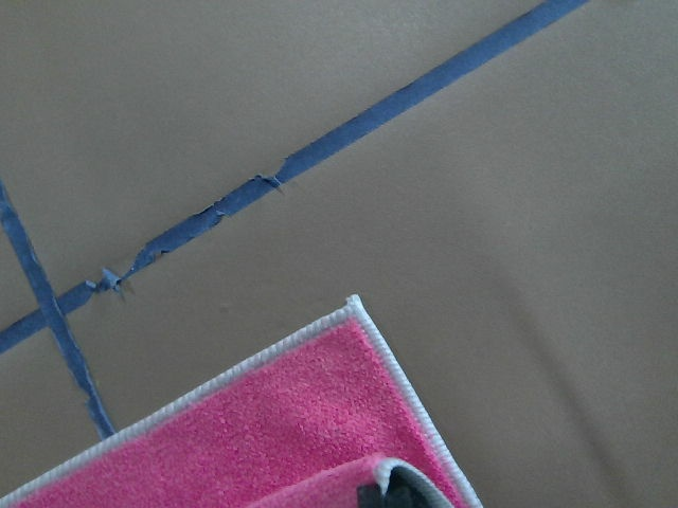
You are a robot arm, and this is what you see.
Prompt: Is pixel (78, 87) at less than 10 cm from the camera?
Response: no

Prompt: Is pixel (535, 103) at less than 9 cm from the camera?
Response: no

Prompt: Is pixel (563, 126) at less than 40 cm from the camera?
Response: yes

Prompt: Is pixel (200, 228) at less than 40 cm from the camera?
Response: yes

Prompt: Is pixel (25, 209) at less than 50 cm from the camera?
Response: yes

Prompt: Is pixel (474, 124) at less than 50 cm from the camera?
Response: yes

